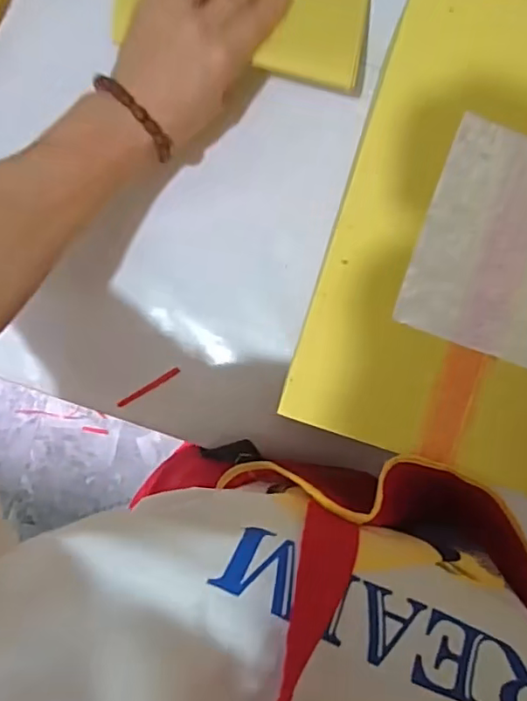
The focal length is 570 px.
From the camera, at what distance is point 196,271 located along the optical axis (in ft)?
1.596

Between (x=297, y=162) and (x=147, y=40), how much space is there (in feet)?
0.462

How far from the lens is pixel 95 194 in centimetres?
37.6

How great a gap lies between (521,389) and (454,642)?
0.429 ft

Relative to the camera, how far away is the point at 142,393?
0.474 metres

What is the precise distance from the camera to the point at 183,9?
37.8 cm

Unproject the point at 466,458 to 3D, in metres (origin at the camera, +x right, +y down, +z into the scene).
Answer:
(0.103, 0.055, 0.273)

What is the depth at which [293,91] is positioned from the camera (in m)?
0.464

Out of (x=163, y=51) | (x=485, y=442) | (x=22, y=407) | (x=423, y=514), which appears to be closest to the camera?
(x=485, y=442)

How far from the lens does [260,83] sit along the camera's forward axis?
1.519 ft

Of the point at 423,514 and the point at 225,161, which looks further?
the point at 225,161

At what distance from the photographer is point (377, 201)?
0.930ft

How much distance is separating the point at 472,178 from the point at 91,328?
0.301 m

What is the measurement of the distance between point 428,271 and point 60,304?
282 mm

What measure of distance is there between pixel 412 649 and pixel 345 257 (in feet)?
0.583

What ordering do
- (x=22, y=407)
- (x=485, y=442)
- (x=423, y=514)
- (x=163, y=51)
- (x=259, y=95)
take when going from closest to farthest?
(x=485, y=442), (x=423, y=514), (x=163, y=51), (x=259, y=95), (x=22, y=407)

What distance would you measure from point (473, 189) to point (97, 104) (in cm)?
24.0

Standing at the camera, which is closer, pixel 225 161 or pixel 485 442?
pixel 485 442

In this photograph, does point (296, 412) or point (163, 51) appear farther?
point (163, 51)

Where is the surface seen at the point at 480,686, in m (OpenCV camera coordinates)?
(0.080, 0.124, 0.190)

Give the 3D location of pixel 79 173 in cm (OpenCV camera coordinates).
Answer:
(-10.6, -10.2, 37.1)

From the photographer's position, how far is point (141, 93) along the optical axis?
0.392 meters

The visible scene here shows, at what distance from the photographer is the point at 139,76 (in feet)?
1.283
